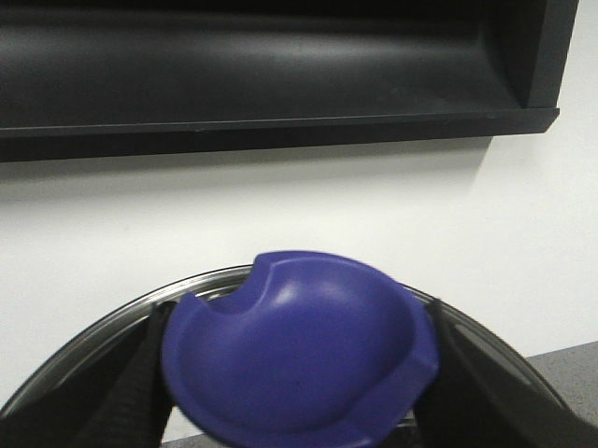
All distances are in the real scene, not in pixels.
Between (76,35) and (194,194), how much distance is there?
0.489 ft

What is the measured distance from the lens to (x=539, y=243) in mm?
549

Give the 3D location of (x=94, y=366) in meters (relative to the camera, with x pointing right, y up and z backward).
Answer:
(-0.035, -0.027, -0.079)

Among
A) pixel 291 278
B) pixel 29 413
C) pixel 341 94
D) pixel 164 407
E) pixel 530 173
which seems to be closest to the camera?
pixel 29 413

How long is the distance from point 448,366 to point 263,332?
0.135 feet

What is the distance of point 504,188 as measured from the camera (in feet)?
1.675

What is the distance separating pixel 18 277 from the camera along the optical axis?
374 mm

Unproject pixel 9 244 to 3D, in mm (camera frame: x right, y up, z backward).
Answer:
(-228, -30, -365)

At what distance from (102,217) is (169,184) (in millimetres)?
60

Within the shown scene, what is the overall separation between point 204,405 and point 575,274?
61.6cm

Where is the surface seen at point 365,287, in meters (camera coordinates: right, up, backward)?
(0.016, -0.020, -0.114)

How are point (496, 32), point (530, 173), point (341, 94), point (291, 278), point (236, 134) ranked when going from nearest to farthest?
1. point (291, 278)
2. point (236, 134)
3. point (341, 94)
4. point (496, 32)
5. point (530, 173)

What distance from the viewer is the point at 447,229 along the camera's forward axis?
1.642 feet

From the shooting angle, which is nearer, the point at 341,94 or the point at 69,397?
the point at 69,397

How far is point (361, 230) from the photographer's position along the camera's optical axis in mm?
467

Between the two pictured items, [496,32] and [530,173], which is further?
[530,173]

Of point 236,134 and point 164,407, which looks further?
point 236,134

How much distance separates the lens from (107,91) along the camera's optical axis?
1.046 ft

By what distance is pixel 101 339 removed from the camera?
0.555 feet

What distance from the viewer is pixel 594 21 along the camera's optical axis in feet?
1.599

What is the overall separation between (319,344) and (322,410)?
15 millimetres

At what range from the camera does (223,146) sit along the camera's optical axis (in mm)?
333

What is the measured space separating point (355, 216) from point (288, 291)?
1.152ft
